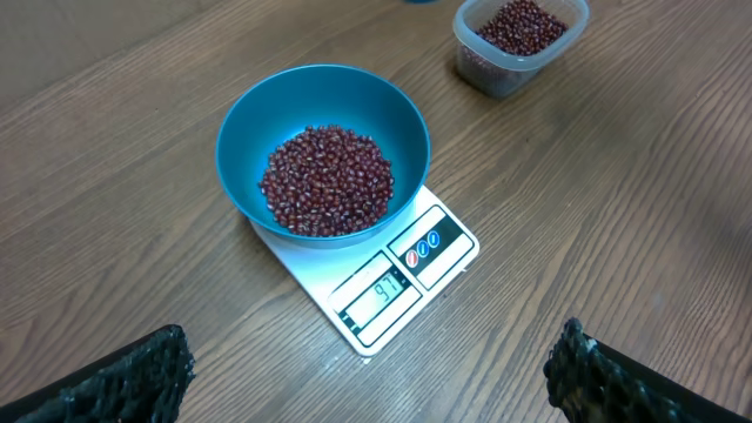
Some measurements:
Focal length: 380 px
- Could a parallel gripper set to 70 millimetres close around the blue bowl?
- No
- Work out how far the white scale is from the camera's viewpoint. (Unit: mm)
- 338 millimetres
